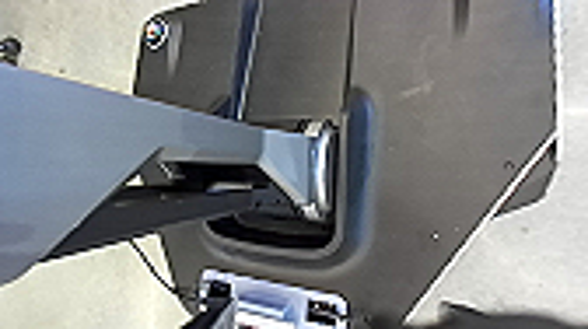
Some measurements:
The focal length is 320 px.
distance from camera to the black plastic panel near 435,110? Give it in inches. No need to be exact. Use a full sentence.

Looking through the camera, the black plastic panel near 435,110 is about 15 inches away.

